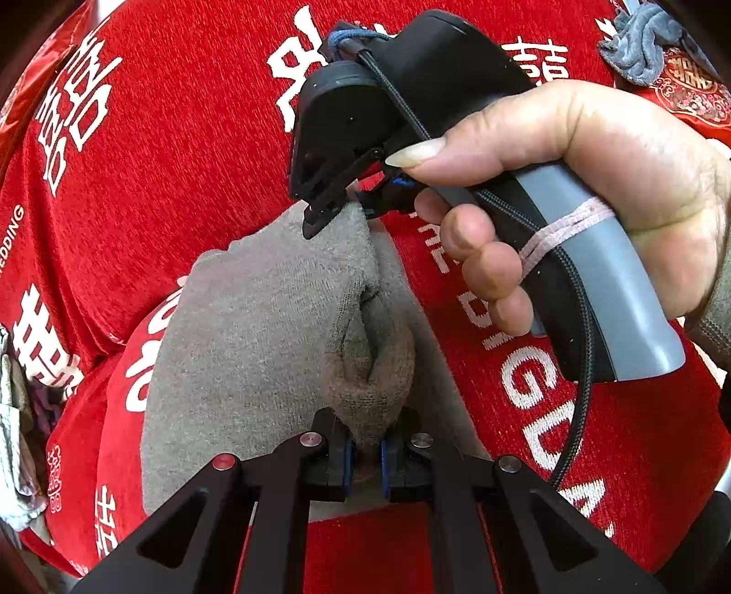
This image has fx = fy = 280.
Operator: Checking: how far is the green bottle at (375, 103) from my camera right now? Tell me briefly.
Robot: I don't see the green bottle anywhere in the frame.
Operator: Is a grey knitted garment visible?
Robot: Yep
